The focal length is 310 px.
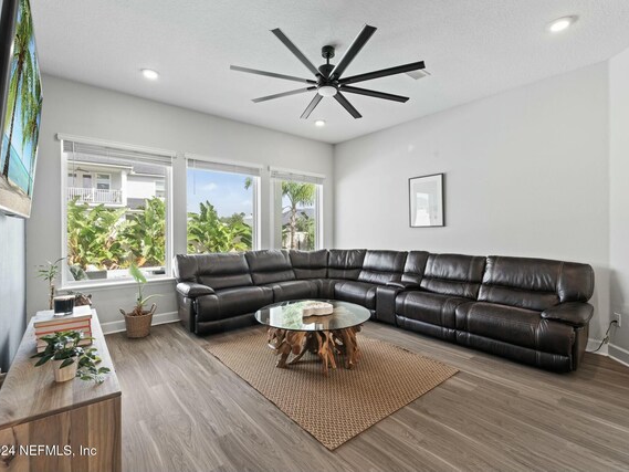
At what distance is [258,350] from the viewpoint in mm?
3241

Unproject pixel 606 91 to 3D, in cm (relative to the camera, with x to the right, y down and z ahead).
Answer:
(295, -146, 300)

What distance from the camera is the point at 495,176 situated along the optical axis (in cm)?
387

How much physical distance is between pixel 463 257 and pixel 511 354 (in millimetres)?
1368

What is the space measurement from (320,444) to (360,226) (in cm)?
427

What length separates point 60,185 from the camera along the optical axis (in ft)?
12.0

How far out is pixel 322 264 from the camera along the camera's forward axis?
5456 millimetres

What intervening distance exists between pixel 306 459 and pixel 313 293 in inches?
121

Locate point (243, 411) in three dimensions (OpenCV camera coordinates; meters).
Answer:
(-0.49, 1.23, 2.20)

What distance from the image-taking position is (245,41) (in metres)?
2.80

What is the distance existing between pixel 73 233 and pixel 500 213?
5.22 metres

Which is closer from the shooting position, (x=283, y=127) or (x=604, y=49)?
(x=604, y=49)

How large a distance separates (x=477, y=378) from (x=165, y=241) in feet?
13.5

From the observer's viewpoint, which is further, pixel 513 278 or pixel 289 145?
pixel 289 145

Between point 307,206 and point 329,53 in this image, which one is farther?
point 307,206

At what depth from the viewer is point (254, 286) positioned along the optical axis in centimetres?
437

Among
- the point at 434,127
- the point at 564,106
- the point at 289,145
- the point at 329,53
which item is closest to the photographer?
the point at 329,53

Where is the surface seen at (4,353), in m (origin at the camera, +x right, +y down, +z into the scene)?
(-1.77, 0.67, 1.86)

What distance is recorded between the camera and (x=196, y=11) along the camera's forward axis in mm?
2438

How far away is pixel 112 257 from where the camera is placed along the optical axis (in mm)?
4057

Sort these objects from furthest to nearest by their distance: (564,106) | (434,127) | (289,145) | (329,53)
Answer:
(289,145) → (434,127) → (564,106) → (329,53)

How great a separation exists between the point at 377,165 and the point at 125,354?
4.46 m

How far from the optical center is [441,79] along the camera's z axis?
3437 millimetres
